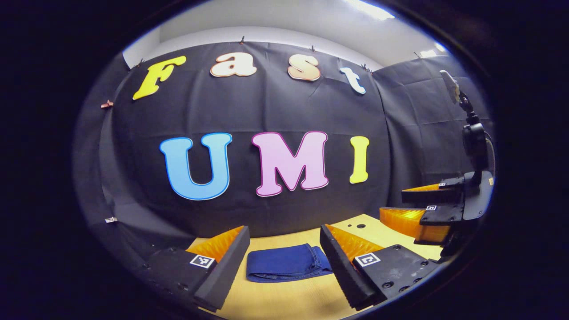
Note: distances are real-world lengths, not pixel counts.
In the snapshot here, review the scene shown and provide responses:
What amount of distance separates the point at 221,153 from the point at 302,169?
0.925 ft

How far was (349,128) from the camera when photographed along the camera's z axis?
53.9 centimetres

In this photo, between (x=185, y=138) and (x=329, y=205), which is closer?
(x=185, y=138)

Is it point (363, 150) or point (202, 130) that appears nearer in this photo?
point (202, 130)

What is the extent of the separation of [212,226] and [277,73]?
2.265 feet

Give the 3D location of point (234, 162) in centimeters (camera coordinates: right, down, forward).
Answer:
(-15.7, -0.3, 43.3)

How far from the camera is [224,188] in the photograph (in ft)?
1.409

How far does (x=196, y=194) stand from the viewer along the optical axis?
39.9 cm

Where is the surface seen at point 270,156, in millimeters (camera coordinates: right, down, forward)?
(-42, -22, 461)

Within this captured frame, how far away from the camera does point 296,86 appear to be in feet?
1.508

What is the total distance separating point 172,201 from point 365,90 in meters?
1.028

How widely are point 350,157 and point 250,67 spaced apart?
22.46 inches

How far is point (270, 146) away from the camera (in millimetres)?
457

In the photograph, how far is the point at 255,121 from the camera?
43.2cm

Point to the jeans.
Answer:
[286, 262]

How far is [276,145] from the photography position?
462 millimetres

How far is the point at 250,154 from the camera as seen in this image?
445mm

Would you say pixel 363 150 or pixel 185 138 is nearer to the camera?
pixel 185 138

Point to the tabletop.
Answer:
(289,302)
